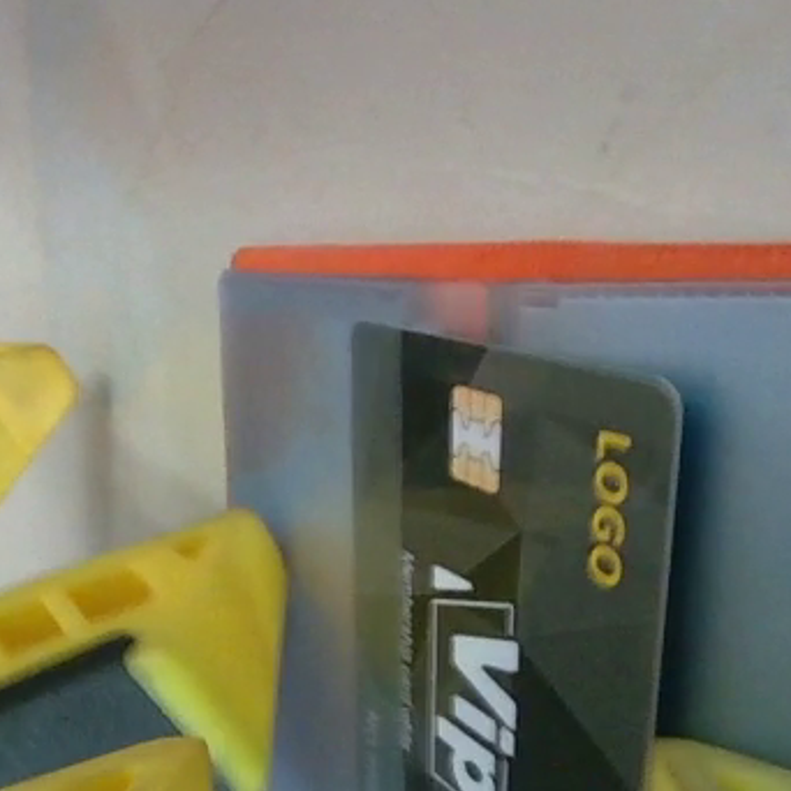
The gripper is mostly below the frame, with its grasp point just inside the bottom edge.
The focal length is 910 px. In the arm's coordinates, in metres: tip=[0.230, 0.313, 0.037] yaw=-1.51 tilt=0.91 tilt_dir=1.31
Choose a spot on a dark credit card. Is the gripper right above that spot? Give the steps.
Dark credit card: pixel (526, 644)
Spot straight below the gripper: (524, 739)
Gap right in the image ≈ 0.000 m
Gap up in the image ≈ 0.011 m
Image right, in the arm's axes = (cos(yaw), sin(yaw)) = (cos(-1.51), sin(-1.51)) = (0.061, -0.998)
Image up, in the arm's axes = (-sin(yaw), cos(yaw)) = (0.998, 0.061)
Move = gap right × image right + gap up × image up = 0.000 × (0.061, -0.998) + 0.011 × (0.998, 0.061) = (0.011, 0.001) m
New position = tip + move = (0.230, 0.313) + (0.011, 0.001) = (0.241, 0.314) m
Length of the move = √(0.011² + 0.001²) = 0.011 m
Lined up (within 0.02 m)? 0.011 < 0.02, so yes
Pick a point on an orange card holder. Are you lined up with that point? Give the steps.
Orange card holder: pixel (699, 262)
Spot straight below the gripper: (524, 739)
Gap right in the image ≈ 0.011 m
Gap up in the image ≈ 0.052 m
Image right, in the arm's axes = (cos(yaw), sin(yaw)) = (cos(-1.51), sin(-1.51)) = (0.061, -0.998)
Image up, in the arm's axes = (-sin(yaw), cos(yaw)) = (0.998, 0.061)
Move = gap right × image right + gap up × image up = 0.011 × (0.061, -0.998) + 0.052 × (0.998, 0.061) = (0.053, -0.008) m
New position = tip + move = (0.230, 0.313) + (0.053, -0.008) = (0.283, 0.305) m
Length of the move = √(0.053² + (-0.008)²) = 0.054 m
Lined up (within 0.02 m)? 0.054 ≥ 0.02, so no
